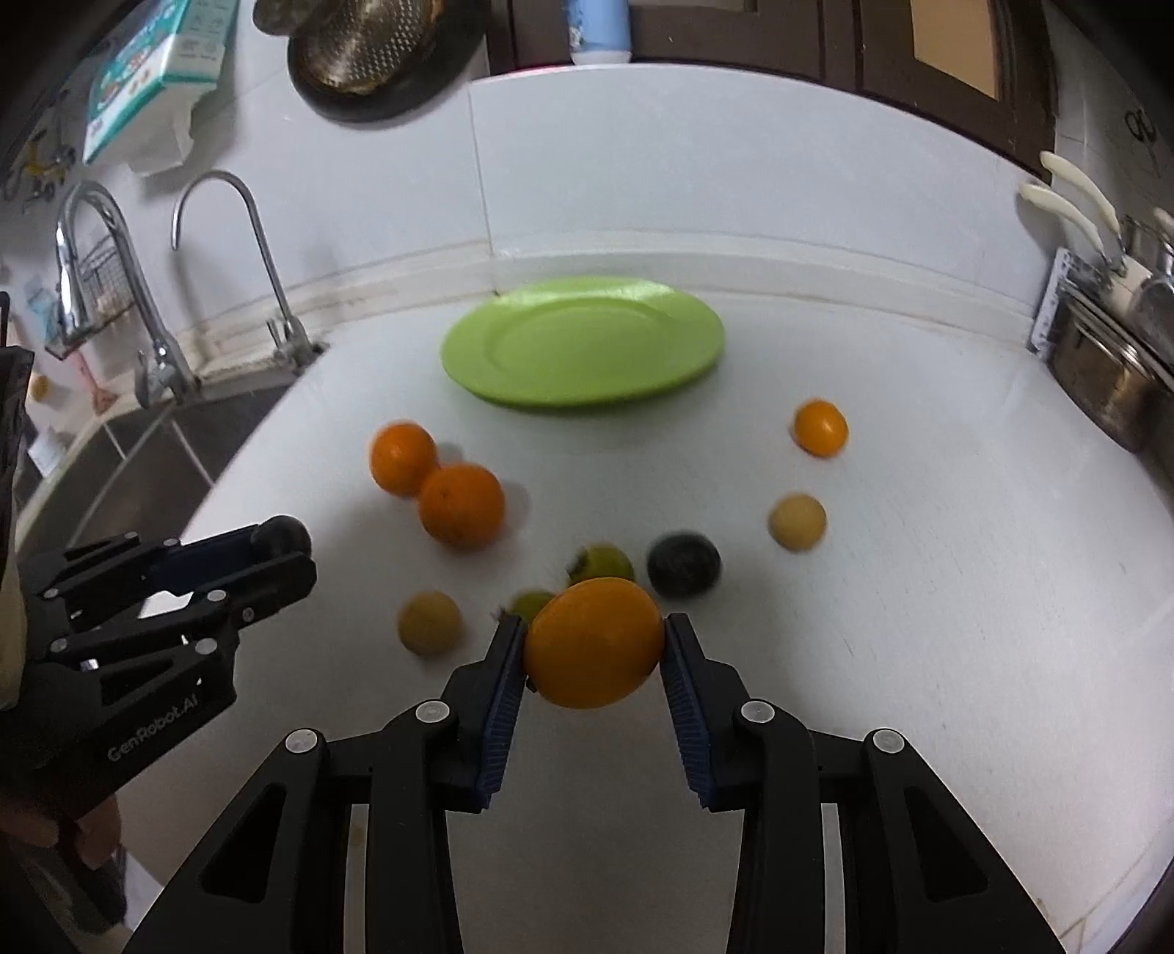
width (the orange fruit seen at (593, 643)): 3.6 cm
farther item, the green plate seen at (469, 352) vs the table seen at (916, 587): the green plate
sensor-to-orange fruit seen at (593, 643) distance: 10.2 cm
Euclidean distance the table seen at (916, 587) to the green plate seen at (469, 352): 33.1 cm
